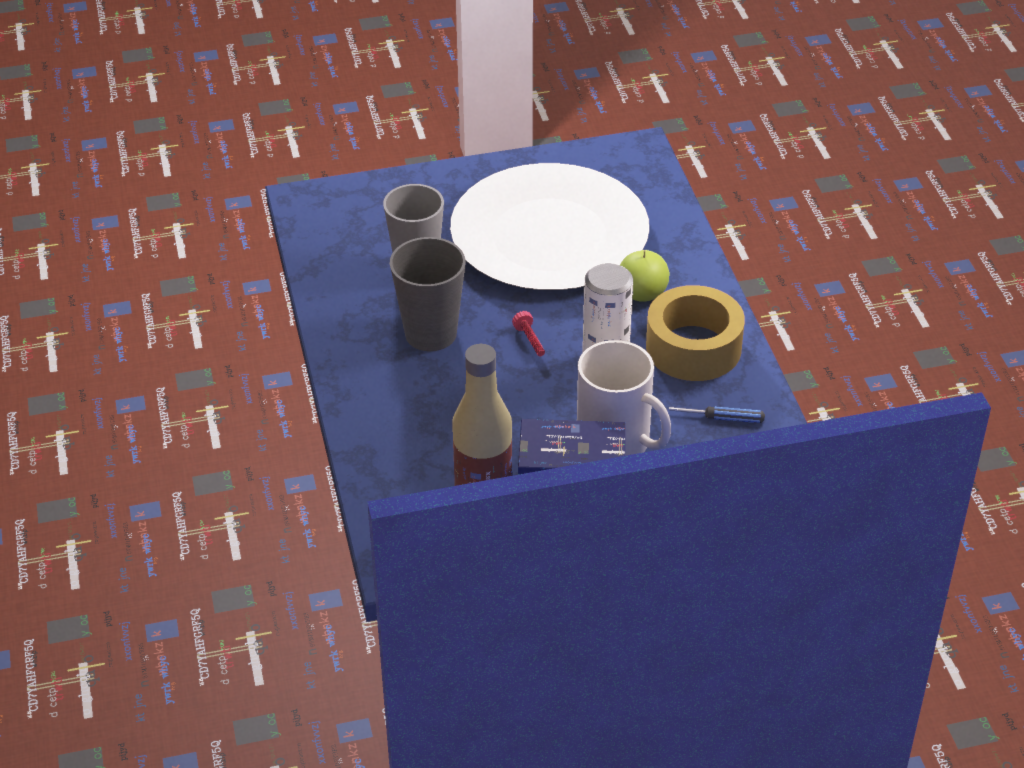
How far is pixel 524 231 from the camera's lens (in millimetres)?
2388

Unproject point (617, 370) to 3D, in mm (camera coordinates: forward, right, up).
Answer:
(2117, 115, 15)

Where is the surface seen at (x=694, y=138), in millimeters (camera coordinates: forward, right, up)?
(3745, 352, 473)

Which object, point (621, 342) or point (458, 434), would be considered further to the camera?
point (621, 342)

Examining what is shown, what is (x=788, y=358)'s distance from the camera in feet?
10.82

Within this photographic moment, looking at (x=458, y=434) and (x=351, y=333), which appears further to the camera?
(x=351, y=333)

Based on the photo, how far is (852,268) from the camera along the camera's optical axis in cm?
346.5

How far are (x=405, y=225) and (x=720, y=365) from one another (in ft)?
1.30

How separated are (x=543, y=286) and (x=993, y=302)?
53.90 inches

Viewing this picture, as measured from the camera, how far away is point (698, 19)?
13.254 ft

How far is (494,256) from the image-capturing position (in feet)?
7.70

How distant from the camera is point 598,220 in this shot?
7.882 feet

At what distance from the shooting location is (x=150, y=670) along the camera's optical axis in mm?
2827

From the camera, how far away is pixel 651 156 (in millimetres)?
2502

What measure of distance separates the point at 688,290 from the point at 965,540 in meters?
0.97

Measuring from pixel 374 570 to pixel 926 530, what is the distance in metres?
0.51

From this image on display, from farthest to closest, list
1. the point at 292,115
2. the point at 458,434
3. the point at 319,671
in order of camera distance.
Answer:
the point at 292,115
the point at 319,671
the point at 458,434
